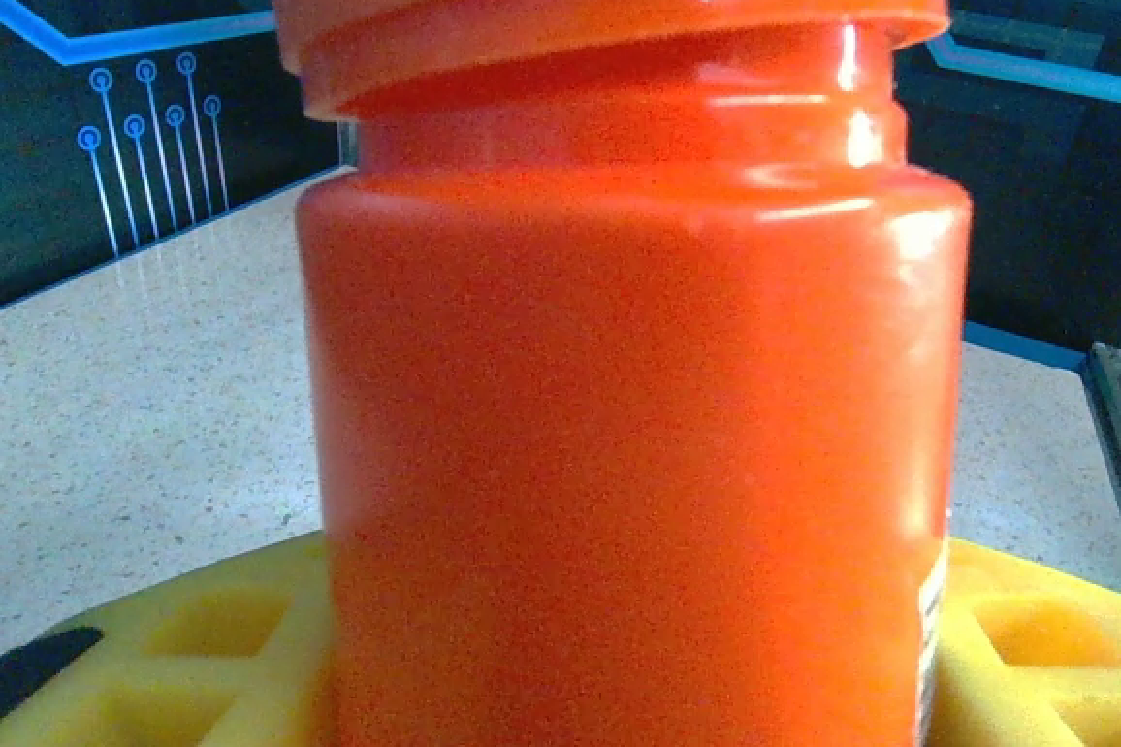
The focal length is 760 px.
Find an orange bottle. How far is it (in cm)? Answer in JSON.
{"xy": [635, 270], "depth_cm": 4.5}
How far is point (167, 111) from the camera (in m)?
0.60
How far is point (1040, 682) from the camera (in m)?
0.06
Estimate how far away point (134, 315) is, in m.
0.51
